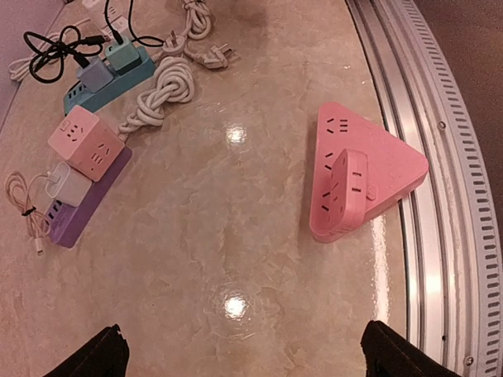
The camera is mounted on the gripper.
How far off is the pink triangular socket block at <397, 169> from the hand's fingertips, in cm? 23 cm
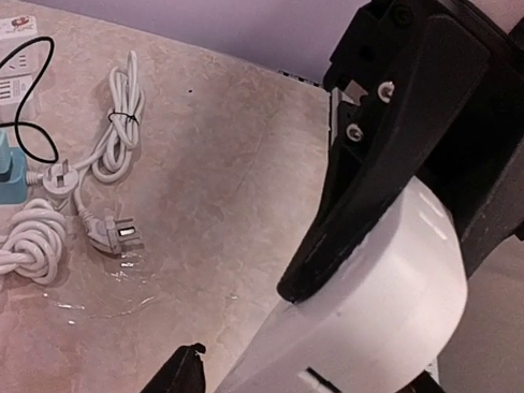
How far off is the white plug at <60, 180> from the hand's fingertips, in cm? 28 cm
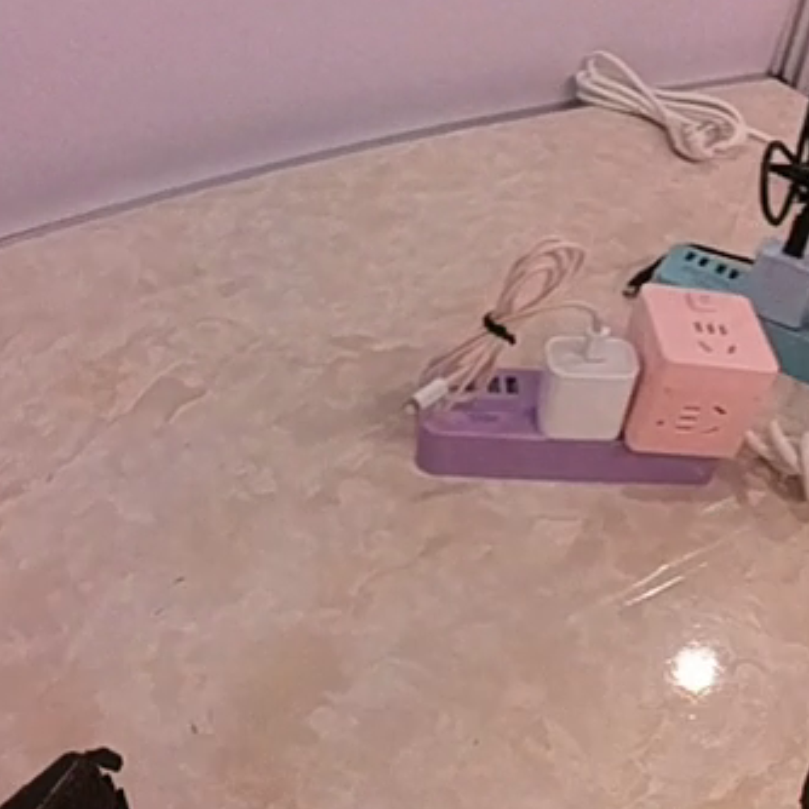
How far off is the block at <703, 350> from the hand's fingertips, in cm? 31 cm
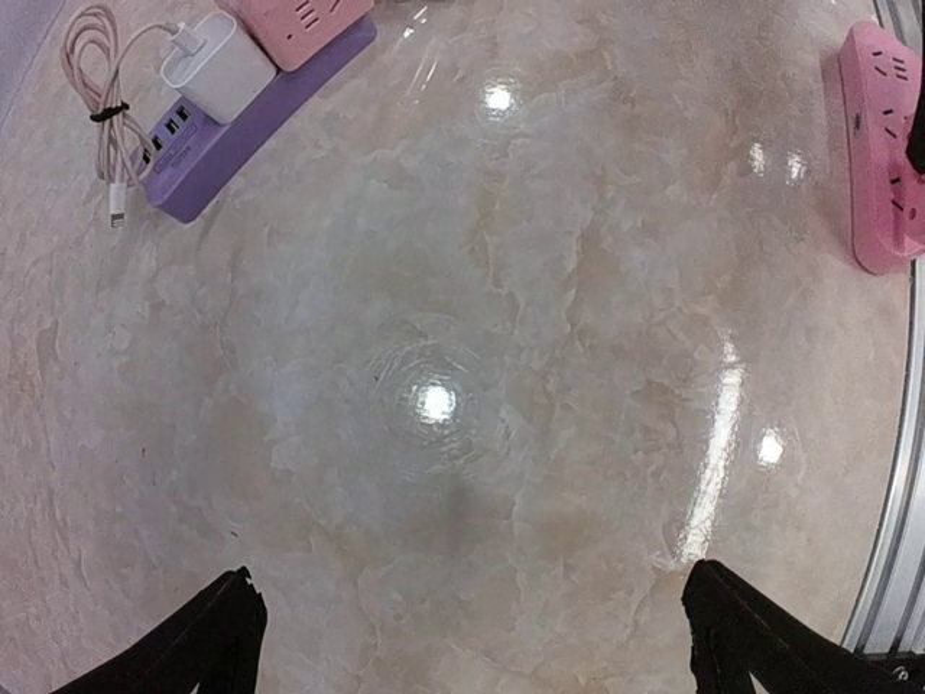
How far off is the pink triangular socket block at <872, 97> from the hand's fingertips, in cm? 28 cm
